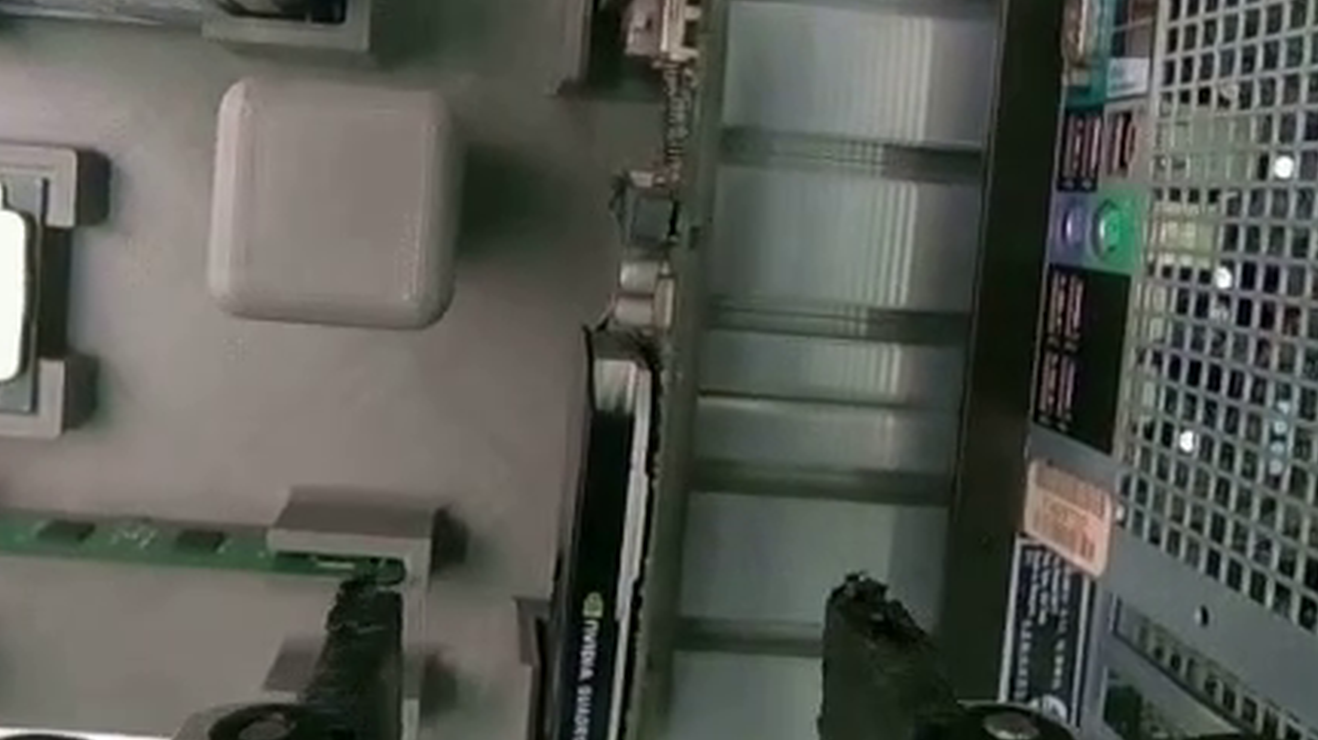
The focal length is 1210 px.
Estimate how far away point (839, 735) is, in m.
0.135
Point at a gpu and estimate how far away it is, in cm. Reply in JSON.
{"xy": [625, 426], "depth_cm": 20.9}
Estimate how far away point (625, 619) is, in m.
0.211
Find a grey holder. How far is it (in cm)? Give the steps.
Position in the image: (334, 212)
Edge pixels: (211, 188), (458, 207)
Span in the image = √((458 − 211)² + (207 − 188)²) = 248 px
Real span ≈ 2.9 cm
Depth = focal length × real span ÷ span in the image = 1210 × 2.9 ÷ 248 = 14.1 cm
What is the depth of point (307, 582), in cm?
28.1
